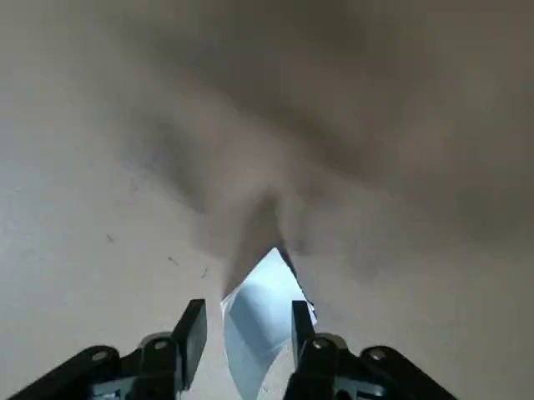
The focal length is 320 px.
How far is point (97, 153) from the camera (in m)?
0.165
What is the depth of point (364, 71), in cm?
15.8
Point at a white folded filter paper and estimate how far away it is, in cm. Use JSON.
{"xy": [258, 316], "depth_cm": 18.6}
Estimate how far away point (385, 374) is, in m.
0.091
